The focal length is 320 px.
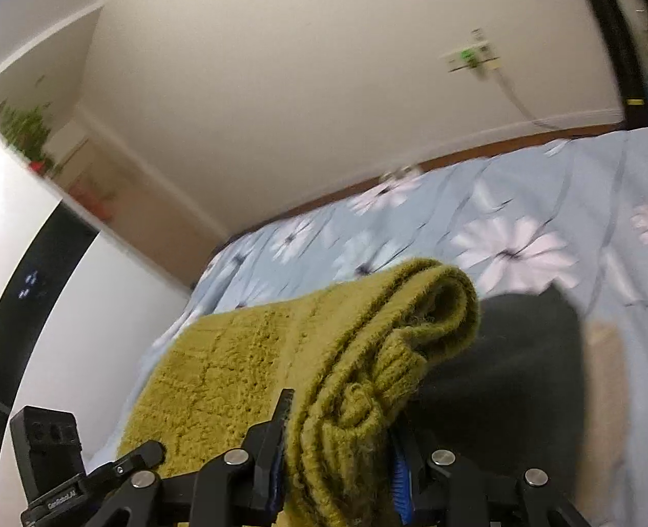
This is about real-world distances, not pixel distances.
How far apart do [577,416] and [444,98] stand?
1522mm

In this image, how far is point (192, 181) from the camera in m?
2.468

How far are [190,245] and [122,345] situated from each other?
1.830m

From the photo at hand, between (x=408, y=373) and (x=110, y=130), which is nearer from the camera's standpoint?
(x=408, y=373)

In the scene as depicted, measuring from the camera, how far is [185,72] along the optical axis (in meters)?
1.605

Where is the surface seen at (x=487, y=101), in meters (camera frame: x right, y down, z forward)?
(0.761, -0.813, 1.232)

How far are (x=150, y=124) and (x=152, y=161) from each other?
1.433 ft

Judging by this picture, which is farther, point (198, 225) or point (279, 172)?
point (198, 225)

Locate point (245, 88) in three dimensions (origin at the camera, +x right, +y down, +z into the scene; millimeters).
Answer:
(-461, -1051, 1631)

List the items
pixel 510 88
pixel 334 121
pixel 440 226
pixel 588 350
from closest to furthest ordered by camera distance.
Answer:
pixel 588 350
pixel 440 226
pixel 510 88
pixel 334 121

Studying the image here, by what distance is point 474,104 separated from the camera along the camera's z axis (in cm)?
127.9

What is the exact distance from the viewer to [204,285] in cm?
109.8

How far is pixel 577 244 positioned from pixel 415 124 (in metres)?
1.385

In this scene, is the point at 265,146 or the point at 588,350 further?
the point at 265,146

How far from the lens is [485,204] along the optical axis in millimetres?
491

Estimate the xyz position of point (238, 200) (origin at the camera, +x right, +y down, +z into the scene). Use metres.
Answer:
(-0.693, -0.524, 2.489)

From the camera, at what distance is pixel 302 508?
72mm

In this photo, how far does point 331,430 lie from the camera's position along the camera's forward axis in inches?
3.18

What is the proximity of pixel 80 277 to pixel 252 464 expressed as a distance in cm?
164.5

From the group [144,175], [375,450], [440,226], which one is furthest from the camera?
[144,175]

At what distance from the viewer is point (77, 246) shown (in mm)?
1227

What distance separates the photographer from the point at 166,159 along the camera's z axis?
232.6 cm

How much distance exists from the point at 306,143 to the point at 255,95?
17.23 inches
